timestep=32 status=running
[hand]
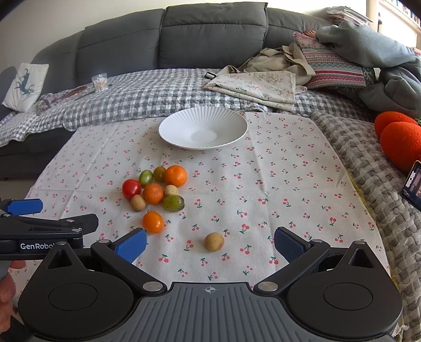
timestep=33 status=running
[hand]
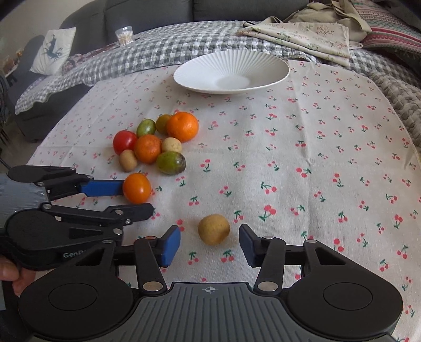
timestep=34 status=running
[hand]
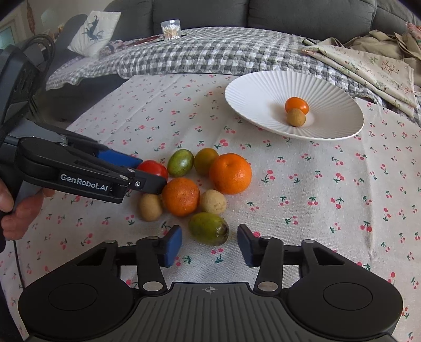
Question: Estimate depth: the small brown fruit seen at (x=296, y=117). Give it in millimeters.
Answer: 241

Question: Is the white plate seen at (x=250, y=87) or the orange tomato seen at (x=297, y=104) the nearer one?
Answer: orange tomato

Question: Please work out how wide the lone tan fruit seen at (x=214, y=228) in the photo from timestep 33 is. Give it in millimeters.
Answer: 28

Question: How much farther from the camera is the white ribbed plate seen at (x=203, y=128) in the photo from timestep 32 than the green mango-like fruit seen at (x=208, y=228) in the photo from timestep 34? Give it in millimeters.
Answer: 348

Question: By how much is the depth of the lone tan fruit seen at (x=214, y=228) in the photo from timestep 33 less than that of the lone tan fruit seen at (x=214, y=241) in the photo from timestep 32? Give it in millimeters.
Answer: 99

